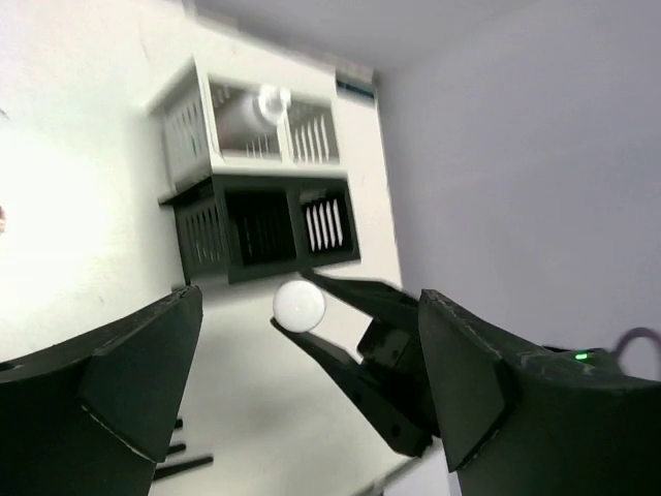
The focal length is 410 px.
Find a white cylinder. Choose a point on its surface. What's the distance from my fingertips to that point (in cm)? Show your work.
Where the fingertips would meet: at (308, 297), depth ≈ 14.9 cm
White cylinder: at (253, 116), depth ≈ 39.1 cm
Forward = object depth - fingertip depth = 39.1 - 14.9 = 24.2 cm
Right of the fingertips ≈ -6.2 cm
Down from the fingertips ≈ -14.8 cm
Straight-line distance = √(forward² + right² + down²) = √(24.2² + (-6.2)² + (-14.8)²) = 29.0 cm
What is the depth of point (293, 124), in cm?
52.6
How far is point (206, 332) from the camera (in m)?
0.49
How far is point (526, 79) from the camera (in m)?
0.64
